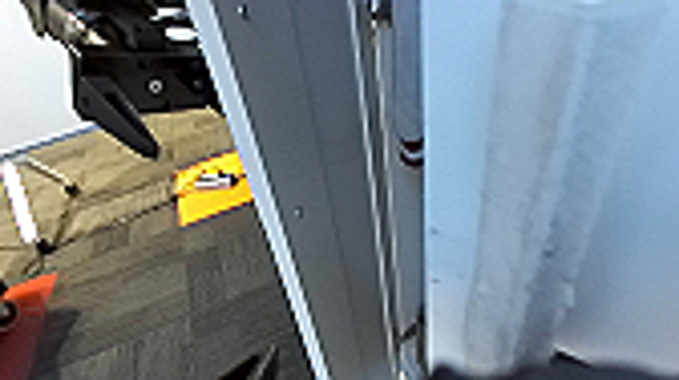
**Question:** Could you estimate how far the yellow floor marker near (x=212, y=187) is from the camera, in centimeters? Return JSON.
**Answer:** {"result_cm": 197.8}

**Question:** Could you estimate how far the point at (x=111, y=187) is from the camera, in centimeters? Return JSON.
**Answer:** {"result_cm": 229.2}

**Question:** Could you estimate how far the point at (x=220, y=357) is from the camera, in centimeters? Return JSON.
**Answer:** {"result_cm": 120.6}

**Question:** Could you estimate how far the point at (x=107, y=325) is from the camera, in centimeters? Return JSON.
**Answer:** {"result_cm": 143.0}

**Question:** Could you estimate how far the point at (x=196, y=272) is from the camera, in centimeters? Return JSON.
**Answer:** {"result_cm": 154.4}

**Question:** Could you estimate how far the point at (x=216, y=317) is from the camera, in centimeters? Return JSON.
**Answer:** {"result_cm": 134.0}

